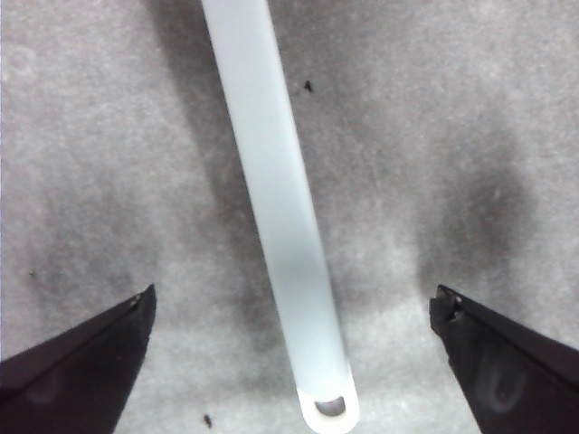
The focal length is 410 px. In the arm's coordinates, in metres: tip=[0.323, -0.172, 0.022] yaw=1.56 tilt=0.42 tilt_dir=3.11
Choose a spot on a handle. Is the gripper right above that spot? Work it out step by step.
Handle: at (276, 218)
Going straight down, the gripper lands at: (296, 300)
Gap right in the image: about -0.006 m
Gap up in the image: about 0.027 m
Image right, in the arm's axes = (cos(yaw), sin(yaw)) = (cos(1.56), sin(1.56)) = (0.011, 1.000)
Image up, in the arm's axes = (-sin(yaw), cos(yaw)) = (-1.000, 0.011)
Move = gap right * image right + gap up * image up = -0.006 * (0.011, 1.000) + 0.027 * (-1.000, 0.011) = (-0.027, -0.006) m
Target = tip + move = (0.323, -0.172) + (-0.027, -0.006) = (0.296, -0.178) m
Distance to move = sqrt((-0.027)^2 + (-0.006)^2) = 0.028 m
Lined up (within 0.02 m)? 0.028 >= 0.02, so no
